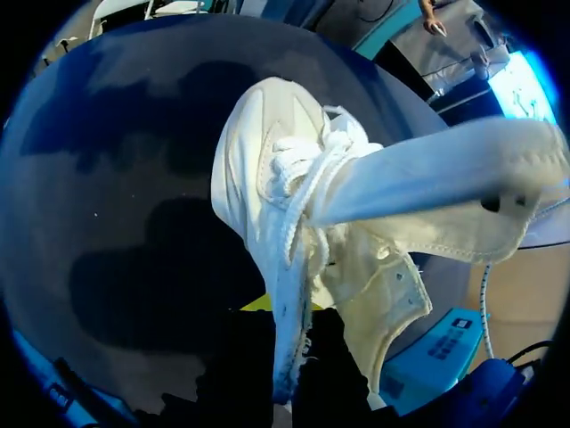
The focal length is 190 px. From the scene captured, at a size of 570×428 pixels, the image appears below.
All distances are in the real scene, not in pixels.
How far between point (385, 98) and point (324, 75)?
0.151m

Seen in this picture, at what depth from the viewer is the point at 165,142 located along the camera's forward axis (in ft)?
0.482

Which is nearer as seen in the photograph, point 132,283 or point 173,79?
point 132,283

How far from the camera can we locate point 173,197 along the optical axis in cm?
14.7

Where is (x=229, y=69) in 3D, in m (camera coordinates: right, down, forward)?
(-0.068, -0.187, 0.176)

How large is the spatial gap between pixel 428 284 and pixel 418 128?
0.344 metres

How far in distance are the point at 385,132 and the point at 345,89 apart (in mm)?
97

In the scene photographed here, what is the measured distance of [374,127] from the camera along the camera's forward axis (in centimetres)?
25.0

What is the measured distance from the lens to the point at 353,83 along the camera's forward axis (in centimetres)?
25.1

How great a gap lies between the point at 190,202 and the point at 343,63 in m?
0.355

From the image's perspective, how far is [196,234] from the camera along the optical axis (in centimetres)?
15.2

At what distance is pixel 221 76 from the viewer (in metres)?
0.172

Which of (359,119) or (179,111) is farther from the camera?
(359,119)

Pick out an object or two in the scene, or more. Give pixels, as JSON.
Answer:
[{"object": "shoe", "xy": [285, 178]}]

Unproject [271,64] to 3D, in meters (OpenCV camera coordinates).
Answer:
(-0.017, -0.214, 0.198)

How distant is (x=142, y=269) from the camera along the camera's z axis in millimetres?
130

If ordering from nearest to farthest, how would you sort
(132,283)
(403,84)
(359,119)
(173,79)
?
(132,283) < (173,79) < (359,119) < (403,84)

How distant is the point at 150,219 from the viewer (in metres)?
0.138
